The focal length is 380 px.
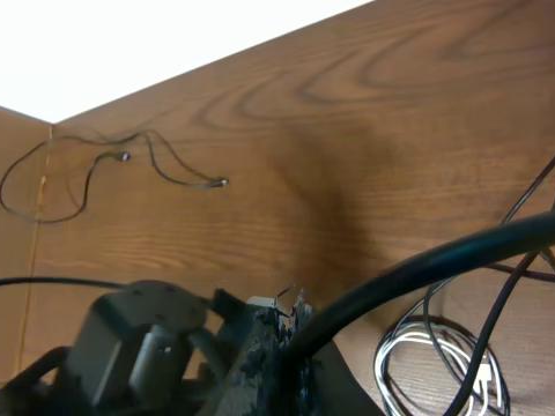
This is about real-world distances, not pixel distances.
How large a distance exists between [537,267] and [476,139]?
0.464 feet

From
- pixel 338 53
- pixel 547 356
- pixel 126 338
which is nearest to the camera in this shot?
pixel 126 338

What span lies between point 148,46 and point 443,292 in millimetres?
564

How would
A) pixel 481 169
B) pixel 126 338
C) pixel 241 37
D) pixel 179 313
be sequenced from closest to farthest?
pixel 126 338
pixel 179 313
pixel 481 169
pixel 241 37

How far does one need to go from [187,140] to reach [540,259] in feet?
1.733

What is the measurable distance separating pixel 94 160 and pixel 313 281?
58.2 centimetres

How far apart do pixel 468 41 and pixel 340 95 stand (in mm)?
159

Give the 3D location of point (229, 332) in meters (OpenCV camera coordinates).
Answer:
(-0.040, 0.103, 0.313)

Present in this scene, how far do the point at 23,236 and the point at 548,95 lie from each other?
1012 mm

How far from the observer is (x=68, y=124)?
0.893 metres

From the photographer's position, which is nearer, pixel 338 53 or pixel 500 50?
pixel 500 50

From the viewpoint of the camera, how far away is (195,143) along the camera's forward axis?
2.086 feet

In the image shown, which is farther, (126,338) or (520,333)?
(520,333)

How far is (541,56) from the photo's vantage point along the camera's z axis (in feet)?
1.224

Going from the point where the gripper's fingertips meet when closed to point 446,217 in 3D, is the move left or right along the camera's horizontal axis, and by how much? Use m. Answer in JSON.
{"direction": "right", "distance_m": 0.181}

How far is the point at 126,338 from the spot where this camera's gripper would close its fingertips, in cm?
14.8

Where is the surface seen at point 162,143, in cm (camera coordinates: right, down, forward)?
(-21.0, -11.7, 68.5)

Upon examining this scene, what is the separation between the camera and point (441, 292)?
0.393 m

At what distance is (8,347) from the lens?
2.727ft

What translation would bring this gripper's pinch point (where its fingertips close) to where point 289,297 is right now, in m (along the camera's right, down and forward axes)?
(0.015, 0.083, 0.397)

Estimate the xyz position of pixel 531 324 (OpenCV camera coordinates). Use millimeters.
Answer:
(237, 109, 346)

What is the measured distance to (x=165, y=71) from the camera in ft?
2.240

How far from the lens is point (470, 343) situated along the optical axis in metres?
0.371

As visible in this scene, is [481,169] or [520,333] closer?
[520,333]

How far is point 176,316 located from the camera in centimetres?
23.9

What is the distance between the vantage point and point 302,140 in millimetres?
518

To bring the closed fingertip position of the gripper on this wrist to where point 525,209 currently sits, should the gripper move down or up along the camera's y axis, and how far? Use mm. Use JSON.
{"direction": "up", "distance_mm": 33}
